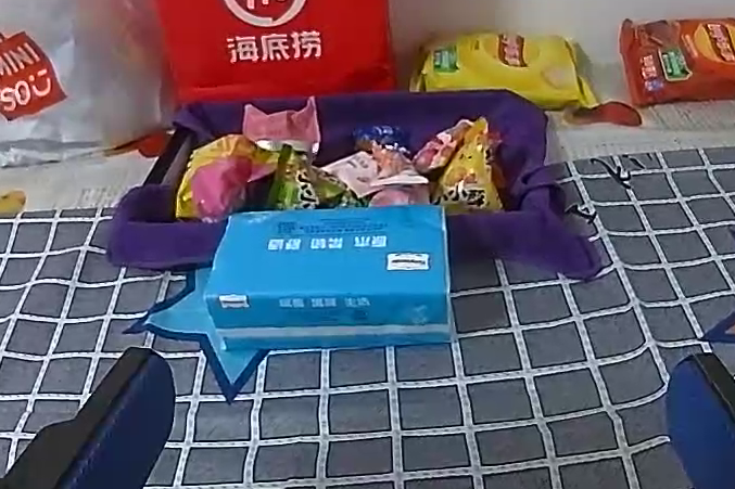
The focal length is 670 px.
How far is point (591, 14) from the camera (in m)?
0.747
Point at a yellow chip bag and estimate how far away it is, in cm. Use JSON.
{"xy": [507, 67], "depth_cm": 68.3}
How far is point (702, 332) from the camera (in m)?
0.416
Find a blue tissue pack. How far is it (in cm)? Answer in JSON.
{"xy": [333, 273], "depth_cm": 41.1}
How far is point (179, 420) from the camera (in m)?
0.382
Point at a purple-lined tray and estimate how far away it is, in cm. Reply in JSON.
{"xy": [160, 235], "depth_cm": 48.5}
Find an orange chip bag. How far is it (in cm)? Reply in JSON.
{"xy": [702, 62], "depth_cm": 68.5}
